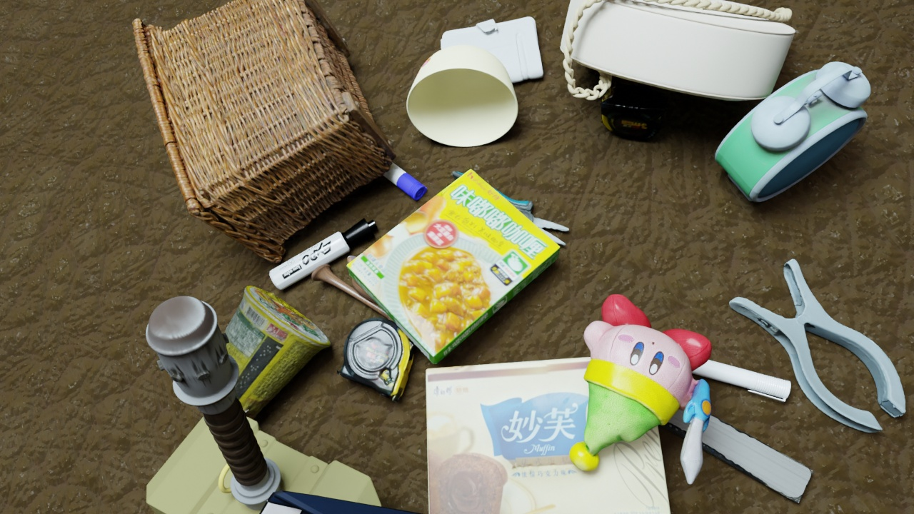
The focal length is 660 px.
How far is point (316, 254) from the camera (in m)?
0.701
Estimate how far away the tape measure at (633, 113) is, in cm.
69.1
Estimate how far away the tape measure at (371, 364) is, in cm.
65.6
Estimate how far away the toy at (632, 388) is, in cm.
54.3
